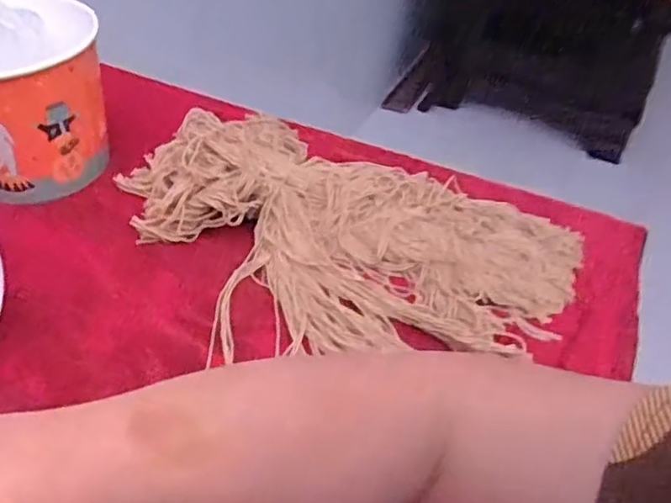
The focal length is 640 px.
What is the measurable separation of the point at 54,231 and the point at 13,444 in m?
0.338

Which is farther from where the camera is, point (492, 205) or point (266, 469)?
point (492, 205)

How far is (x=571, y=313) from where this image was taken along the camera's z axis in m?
0.505

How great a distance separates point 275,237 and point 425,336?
15.4 centimetres

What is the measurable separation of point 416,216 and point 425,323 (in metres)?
0.107

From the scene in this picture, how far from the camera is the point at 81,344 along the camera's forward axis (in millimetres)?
479

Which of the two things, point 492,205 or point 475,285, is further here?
point 492,205

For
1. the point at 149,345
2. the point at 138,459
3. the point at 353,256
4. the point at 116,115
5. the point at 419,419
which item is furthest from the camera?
the point at 116,115

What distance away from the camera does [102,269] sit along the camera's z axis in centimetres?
52.2

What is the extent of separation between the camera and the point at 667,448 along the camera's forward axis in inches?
9.53

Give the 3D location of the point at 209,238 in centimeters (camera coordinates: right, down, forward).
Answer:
(-10.8, -1.1, 55.0)

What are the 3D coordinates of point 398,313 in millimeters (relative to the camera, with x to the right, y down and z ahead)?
(49, 48, 493)

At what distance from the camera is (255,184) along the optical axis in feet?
1.736

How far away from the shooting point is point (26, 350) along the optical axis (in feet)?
1.524

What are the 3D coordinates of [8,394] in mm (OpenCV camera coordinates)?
(-230, 101, 451)

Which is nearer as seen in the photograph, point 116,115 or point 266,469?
point 266,469

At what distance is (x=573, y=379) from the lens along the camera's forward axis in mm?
299

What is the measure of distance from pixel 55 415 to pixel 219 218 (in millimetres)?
297

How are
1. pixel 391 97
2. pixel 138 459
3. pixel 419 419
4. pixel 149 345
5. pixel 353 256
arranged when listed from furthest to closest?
pixel 391 97 → pixel 353 256 → pixel 149 345 → pixel 419 419 → pixel 138 459

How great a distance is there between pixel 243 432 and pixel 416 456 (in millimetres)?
77

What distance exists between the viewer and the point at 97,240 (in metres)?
0.547

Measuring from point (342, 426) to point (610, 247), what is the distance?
0.379 metres

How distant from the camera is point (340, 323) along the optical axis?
0.480 m
